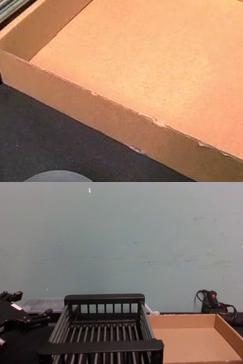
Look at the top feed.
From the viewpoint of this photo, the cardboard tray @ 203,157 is 191 mm away.
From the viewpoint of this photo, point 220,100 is 253 mm away.
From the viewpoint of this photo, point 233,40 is 299 mm away.
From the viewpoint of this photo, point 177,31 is 306 mm away.
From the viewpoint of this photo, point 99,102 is 208 mm away.
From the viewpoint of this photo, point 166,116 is 242 mm away.
